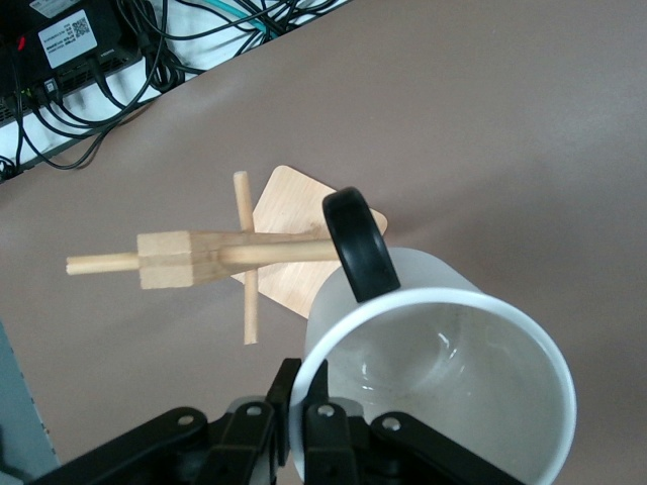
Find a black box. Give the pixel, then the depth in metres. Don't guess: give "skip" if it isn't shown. (71, 40), 0.55 m
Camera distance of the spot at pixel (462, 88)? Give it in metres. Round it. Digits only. 0.48
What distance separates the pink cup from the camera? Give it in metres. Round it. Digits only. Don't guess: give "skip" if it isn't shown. skip
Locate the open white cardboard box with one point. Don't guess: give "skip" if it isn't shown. skip
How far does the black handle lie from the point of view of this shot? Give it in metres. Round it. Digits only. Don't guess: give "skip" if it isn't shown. 0.12
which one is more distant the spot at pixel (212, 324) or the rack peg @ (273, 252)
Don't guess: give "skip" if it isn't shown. spot at pixel (212, 324)
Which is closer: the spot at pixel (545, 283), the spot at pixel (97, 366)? spot at pixel (545, 283)
